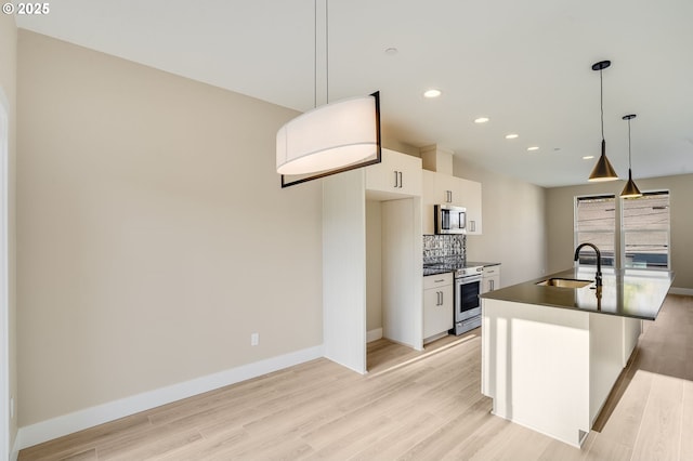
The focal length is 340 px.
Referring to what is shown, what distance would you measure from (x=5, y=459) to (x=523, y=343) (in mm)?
3308

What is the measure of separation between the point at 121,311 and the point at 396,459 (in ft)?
7.54

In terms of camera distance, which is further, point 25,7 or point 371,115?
point 25,7

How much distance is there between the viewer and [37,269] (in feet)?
7.59

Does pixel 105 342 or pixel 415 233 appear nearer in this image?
pixel 105 342

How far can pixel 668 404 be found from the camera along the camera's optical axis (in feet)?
9.09

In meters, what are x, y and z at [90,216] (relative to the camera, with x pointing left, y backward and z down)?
(1.92, -2.52, -0.10)

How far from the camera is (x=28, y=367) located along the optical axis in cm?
227

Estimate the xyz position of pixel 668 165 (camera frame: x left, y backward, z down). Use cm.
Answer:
(-629, -656, -128)

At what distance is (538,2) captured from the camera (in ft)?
6.65

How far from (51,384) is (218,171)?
2016 millimetres

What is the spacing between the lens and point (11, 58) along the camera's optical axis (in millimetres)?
2109

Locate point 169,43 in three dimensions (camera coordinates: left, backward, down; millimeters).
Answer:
(1306, -2477, -1378)

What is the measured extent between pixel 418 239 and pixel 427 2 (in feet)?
8.61

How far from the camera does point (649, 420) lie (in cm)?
252

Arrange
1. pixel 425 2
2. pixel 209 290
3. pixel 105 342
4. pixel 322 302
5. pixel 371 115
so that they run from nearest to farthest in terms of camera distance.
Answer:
pixel 371 115 → pixel 425 2 → pixel 105 342 → pixel 209 290 → pixel 322 302

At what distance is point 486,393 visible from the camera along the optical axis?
2.67 metres

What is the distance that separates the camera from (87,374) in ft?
8.16

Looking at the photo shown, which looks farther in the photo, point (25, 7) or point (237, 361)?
point (237, 361)

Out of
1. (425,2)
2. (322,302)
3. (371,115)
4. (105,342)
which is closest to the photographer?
(371,115)

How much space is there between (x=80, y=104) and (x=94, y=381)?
6.82 feet

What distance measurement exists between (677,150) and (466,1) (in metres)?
5.84

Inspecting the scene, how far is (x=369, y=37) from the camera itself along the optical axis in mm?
2377
